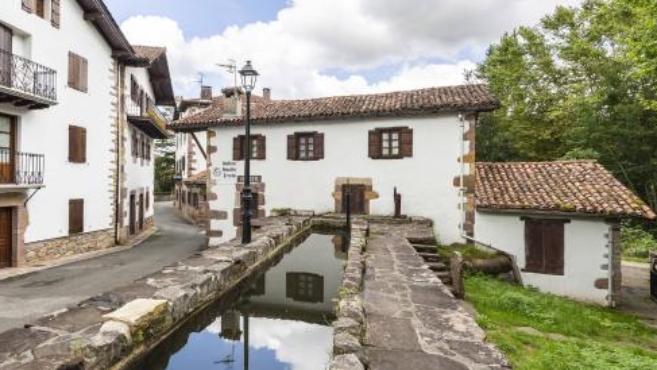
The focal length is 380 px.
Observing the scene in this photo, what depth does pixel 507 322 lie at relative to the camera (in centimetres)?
740

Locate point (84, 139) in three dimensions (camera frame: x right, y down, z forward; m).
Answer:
(-9.85, -1.82, 14.38)

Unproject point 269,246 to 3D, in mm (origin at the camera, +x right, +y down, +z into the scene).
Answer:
(-1431, 1454, 8834)

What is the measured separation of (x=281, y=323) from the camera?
5.04 metres

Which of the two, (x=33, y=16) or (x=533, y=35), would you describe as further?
(x=533, y=35)

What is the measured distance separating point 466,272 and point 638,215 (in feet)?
16.6

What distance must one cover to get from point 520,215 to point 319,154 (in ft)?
24.8

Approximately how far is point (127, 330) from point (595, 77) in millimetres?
30560

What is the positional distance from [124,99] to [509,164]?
57.0 ft

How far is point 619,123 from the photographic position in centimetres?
2390

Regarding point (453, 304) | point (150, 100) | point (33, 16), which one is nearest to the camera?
point (453, 304)

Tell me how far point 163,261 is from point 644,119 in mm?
27944

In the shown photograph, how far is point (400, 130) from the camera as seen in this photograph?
48.2ft

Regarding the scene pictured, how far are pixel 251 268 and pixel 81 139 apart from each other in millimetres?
11146

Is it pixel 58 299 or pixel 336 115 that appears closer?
pixel 58 299

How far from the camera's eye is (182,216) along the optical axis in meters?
30.6

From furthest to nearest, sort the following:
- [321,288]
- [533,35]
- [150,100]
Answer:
[533,35] → [150,100] → [321,288]

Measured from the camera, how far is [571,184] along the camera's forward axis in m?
13.7

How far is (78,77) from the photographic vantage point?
14.2 meters

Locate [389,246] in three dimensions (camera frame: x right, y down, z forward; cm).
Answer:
(151, 155, 968)

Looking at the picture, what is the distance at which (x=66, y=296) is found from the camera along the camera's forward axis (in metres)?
8.74

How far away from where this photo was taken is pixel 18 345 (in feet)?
11.5
